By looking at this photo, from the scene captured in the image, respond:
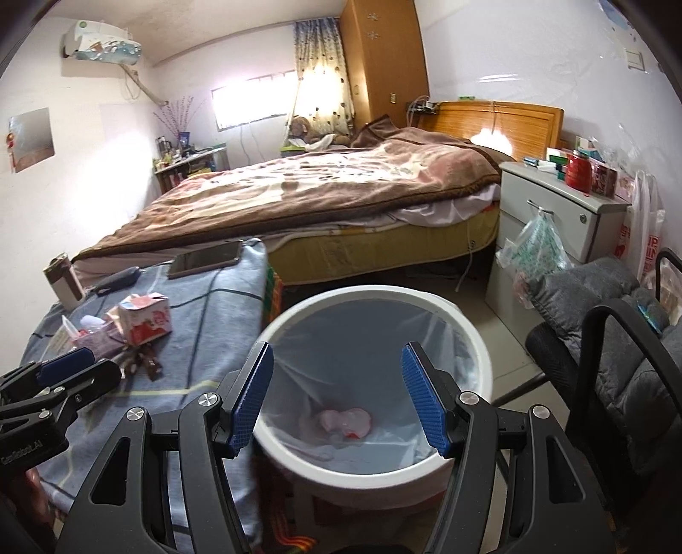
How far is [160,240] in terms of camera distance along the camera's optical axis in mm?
721

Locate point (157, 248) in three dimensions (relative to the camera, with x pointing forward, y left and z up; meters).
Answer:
(0.724, 0.587, 0.114)

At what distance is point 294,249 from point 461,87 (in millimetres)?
1652

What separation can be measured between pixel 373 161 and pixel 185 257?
1215 millimetres

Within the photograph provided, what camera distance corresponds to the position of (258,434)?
0.18 m

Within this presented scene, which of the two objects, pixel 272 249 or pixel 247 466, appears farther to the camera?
pixel 272 249

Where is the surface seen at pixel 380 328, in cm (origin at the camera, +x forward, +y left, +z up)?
(33.1, -6.0, -5.9)

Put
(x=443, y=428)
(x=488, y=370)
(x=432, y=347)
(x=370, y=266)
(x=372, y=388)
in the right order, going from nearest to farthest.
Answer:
1. (x=443, y=428)
2. (x=488, y=370)
3. (x=432, y=347)
4. (x=372, y=388)
5. (x=370, y=266)

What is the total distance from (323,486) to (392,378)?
0.688 ft

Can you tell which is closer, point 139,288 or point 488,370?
point 488,370

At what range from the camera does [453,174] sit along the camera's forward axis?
0.82 metres

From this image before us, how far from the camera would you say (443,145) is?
3.564ft

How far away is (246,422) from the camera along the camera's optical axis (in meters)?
0.08

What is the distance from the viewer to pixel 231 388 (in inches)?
3.20

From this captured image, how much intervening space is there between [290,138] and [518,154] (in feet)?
7.10

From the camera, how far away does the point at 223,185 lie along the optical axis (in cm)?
133.1

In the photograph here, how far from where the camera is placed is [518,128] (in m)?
0.85
